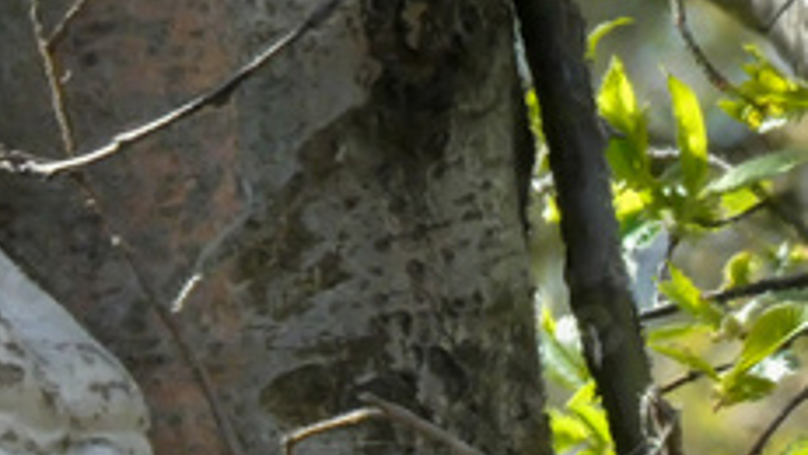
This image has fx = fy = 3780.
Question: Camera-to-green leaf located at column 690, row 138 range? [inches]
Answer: 49.7

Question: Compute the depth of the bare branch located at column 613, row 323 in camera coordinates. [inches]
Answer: 41.5

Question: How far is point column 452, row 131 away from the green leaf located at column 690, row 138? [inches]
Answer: 10.6

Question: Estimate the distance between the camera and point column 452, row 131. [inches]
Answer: 40.0

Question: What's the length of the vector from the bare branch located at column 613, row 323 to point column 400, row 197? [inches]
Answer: 3.5

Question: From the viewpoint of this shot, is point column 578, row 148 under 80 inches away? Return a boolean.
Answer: True

